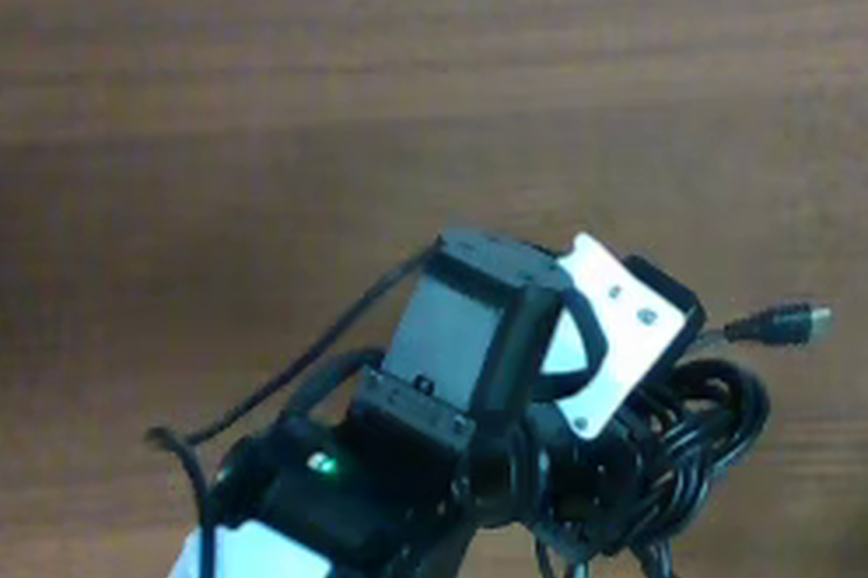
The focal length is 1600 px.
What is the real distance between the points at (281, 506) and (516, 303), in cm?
11.5
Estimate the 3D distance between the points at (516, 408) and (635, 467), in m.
0.091
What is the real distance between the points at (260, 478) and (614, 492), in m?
0.196
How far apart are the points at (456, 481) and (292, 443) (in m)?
0.067
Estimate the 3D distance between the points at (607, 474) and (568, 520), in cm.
2.9
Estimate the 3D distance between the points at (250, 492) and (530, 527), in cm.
20.2
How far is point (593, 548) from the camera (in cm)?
70.8
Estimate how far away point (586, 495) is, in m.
0.707
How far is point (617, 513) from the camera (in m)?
0.700
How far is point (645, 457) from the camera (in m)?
0.690
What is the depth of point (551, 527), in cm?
71.8
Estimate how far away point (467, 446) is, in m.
0.593
